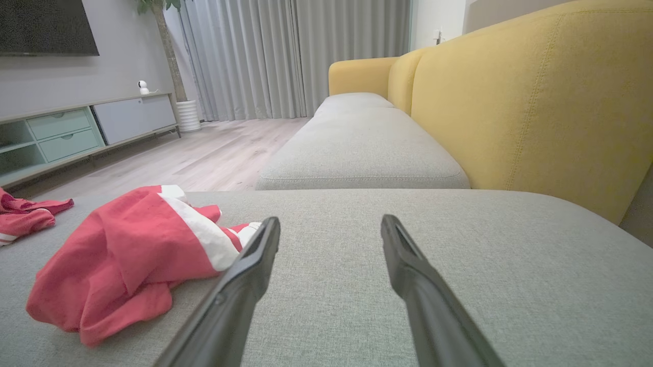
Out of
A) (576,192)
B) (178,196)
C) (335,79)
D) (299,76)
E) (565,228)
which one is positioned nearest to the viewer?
(178,196)

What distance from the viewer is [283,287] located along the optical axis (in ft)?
0.784

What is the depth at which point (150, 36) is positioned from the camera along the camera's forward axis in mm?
2773

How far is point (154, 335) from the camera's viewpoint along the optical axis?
0.204 meters

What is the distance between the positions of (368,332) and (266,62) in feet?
12.842

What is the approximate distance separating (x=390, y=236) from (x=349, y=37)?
3.789 m

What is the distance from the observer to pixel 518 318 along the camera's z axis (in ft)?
0.657

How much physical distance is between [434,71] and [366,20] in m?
2.693

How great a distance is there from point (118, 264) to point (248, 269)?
0.191m

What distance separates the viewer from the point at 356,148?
27.95 inches

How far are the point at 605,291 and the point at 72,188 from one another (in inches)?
96.59

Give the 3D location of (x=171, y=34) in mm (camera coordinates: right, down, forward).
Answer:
(-1927, -2102, 3025)

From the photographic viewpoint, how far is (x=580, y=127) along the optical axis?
1.498 ft

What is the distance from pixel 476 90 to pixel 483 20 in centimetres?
97.4

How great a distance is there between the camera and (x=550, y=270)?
0.244 m

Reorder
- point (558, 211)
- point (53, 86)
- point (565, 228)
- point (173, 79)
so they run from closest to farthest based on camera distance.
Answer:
point (565, 228)
point (558, 211)
point (53, 86)
point (173, 79)

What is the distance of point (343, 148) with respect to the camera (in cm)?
71.9

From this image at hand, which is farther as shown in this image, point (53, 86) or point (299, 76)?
point (299, 76)

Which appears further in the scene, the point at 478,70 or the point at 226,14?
the point at 226,14

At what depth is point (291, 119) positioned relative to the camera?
3.539 metres

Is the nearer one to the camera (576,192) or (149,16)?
(576,192)

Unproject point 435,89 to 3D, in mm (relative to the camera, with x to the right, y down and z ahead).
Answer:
(443, -468, 1013)

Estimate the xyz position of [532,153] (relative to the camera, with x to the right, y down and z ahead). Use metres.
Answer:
(0.420, -0.103, 0.501)
